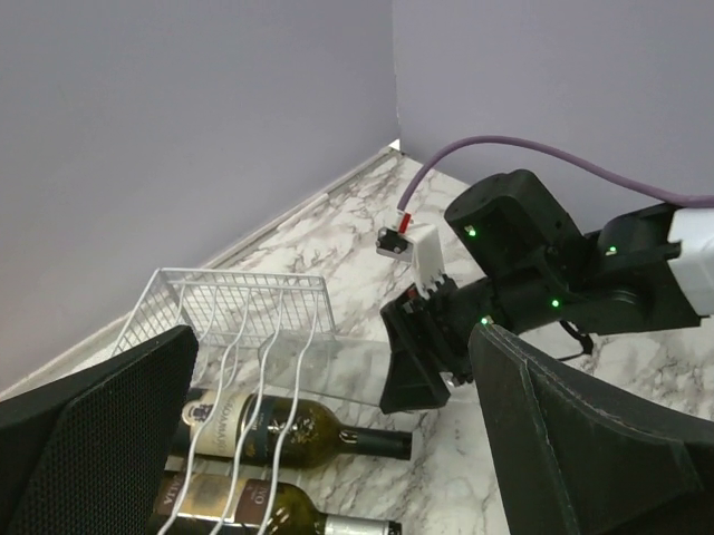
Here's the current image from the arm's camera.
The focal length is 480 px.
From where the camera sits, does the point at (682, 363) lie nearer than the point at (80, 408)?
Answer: No
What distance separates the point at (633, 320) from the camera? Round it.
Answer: 31 cm
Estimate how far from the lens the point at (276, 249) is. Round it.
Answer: 79 cm
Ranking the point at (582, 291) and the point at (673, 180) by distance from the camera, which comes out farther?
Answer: The point at (673, 180)
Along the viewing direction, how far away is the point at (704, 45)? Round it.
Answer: 54 cm
